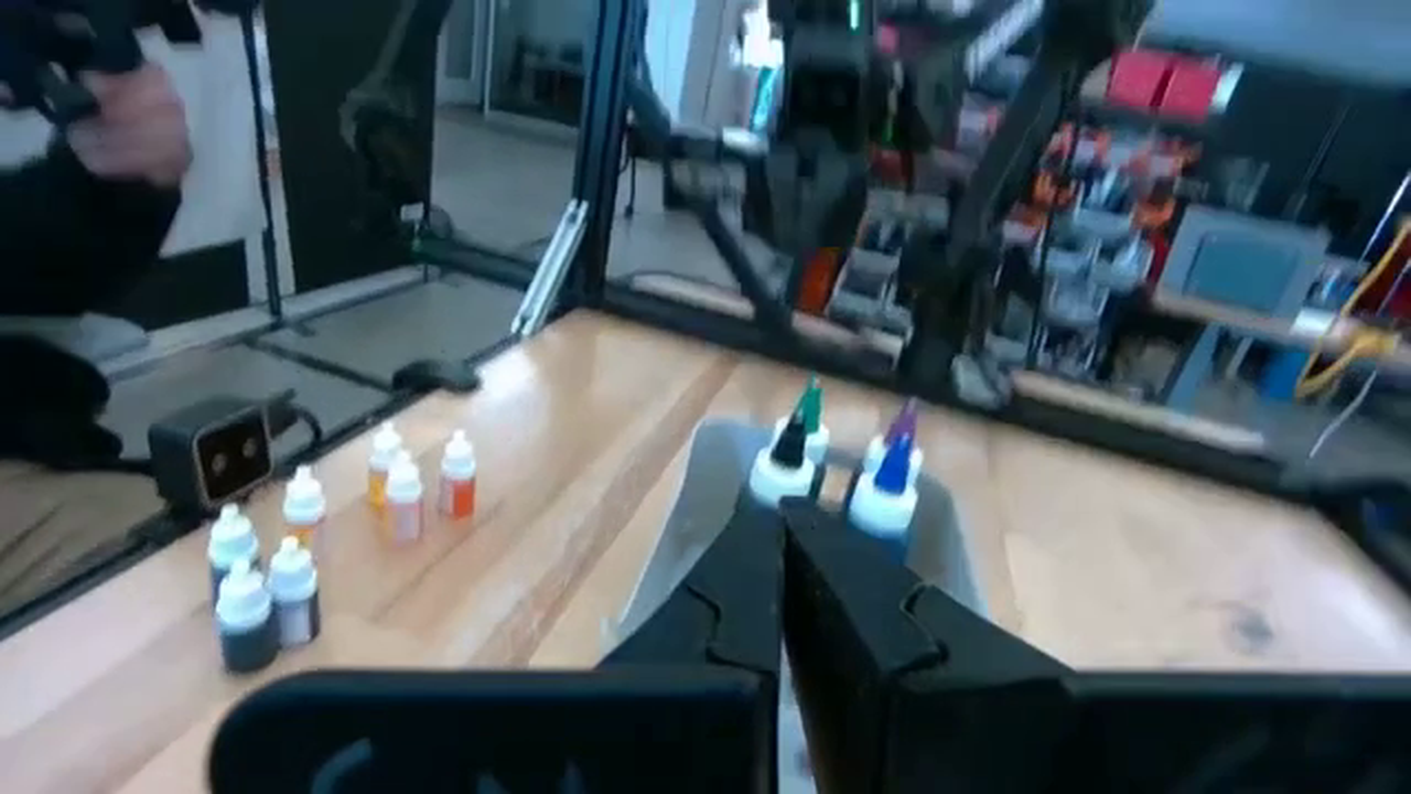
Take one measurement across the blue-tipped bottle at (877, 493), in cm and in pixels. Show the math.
Real size ~ 2.6 cm
Opposite edges: (856, 489), (915, 501)
Size in the image = sqrt((915 - 856)**2 + (501 - 489)**2) = 60 px
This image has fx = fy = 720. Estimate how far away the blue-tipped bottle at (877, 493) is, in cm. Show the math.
Depth = focal length * real size / size in the image = 720 * 2.6 / 60 = 31.2 cm
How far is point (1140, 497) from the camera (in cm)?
59.0
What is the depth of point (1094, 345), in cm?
212.2
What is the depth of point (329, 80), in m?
2.486
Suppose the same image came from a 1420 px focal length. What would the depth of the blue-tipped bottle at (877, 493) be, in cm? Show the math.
Depth = focal length * real size / size in the image = 1420 * 2.6 / 60 = 61.5 cm
